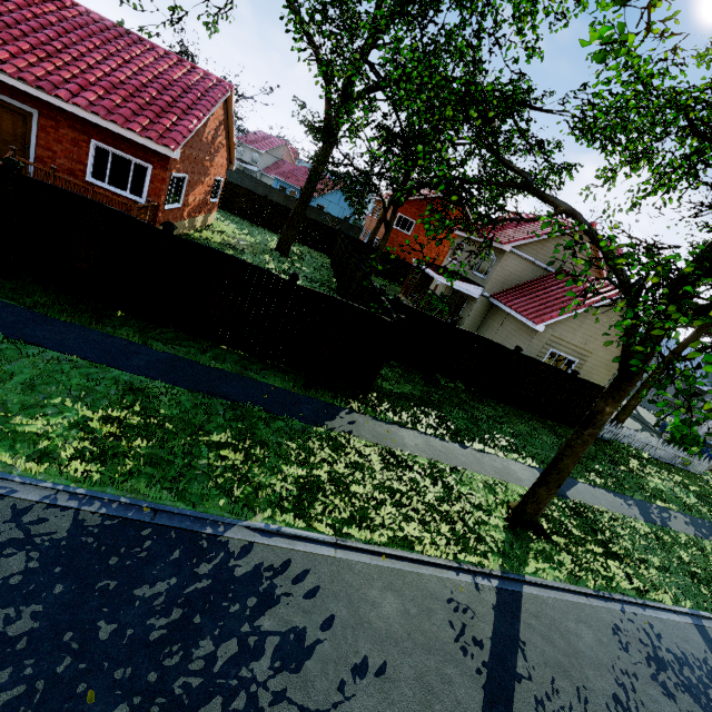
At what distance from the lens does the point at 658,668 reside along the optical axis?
6453 millimetres

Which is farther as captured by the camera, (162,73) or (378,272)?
(378,272)

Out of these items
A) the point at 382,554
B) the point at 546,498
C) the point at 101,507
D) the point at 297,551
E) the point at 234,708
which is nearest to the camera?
the point at 234,708

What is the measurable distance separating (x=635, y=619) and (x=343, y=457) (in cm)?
691

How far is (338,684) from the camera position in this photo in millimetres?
4191

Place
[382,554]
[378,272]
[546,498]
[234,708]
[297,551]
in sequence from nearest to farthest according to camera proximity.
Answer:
[234,708] < [297,551] < [382,554] < [546,498] < [378,272]

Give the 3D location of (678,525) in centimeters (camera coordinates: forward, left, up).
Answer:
(1213, -1098, -578)

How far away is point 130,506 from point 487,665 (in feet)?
18.4

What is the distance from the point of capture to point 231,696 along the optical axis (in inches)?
146

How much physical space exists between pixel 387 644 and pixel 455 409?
833 cm

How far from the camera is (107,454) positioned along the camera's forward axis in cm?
549

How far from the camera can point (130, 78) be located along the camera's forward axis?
13.4 m

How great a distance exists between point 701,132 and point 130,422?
11.8 m

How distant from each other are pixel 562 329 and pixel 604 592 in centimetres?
1389

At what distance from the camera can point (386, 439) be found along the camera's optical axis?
9.11 meters

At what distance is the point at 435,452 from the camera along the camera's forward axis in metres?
9.61

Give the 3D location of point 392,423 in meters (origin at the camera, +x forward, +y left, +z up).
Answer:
(10.00, -1.02, -1.89)

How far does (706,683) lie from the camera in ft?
21.7

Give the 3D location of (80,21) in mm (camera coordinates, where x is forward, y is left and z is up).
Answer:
(13773, 10653, 12934)

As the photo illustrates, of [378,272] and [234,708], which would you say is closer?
[234,708]

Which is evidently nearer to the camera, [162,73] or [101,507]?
[101,507]

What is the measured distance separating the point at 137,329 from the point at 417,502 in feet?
25.3

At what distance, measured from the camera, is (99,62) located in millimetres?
13070
